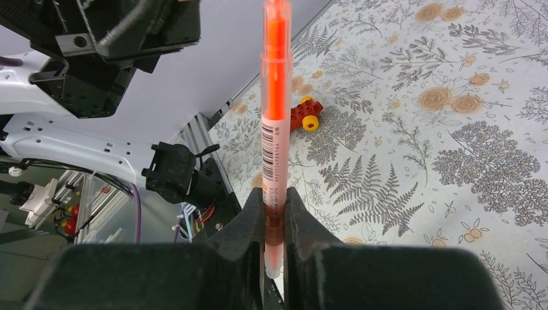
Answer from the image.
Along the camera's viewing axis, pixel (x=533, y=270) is 24.7 cm out.
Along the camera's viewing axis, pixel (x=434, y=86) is 39.0 cm out.
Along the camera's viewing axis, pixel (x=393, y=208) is 34.4 cm out.
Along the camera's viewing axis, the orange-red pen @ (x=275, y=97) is 9.5 cm out.
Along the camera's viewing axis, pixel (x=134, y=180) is 44.0 cm out.
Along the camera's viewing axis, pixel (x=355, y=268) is 3.2 cm out.
